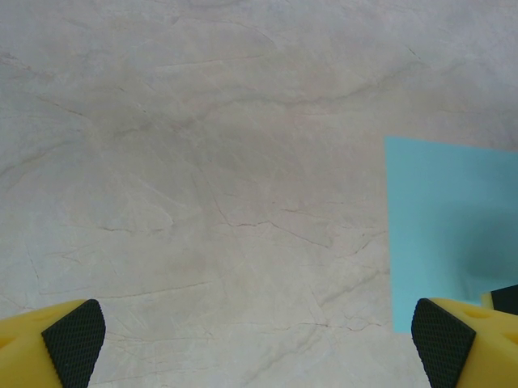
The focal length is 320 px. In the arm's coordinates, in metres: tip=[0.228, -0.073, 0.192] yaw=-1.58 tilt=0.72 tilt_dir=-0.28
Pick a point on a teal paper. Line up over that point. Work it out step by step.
Teal paper: at (452, 194)
Where the gripper would land: (206, 288)
Gap right in the image ≈ 0.248 m
Gap up in the image ≈ 0.088 m
Image right, in the arm's axes = (cos(yaw), sin(yaw)) = (cos(-1.58), sin(-1.58)) = (-0.009, -1.000)
Image up, in the arm's axes = (-sin(yaw), cos(yaw)) = (1.000, -0.009)
Move = gap right · image right + gap up · image up = 0.248 · (-0.009, -1.000) + 0.088 · (1.000, -0.009) = (0.086, -0.249) m
New position = tip + move = (0.228, -0.073) + (0.086, -0.249) = (0.314, -0.322) m
Length of the move = √(0.086² + (-0.249)²) = 0.263 m
Lined up before the move (within 0.02 m)? 0.263 ≥ 0.02, so no
